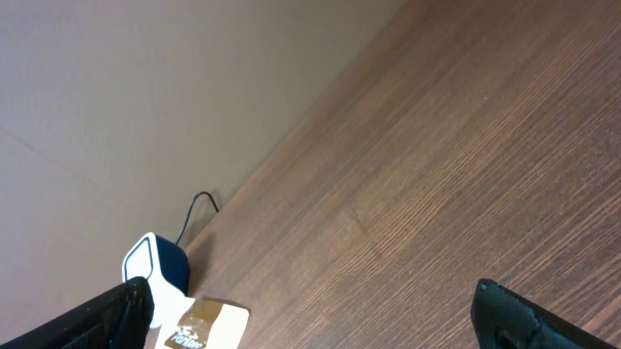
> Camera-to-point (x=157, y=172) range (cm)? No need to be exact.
59
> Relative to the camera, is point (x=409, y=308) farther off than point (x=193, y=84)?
No.
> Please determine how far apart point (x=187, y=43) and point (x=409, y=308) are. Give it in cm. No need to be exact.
50
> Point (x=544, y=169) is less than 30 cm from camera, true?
Yes.
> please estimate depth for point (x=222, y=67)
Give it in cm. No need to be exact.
56
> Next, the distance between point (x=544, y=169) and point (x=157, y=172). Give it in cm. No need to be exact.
56
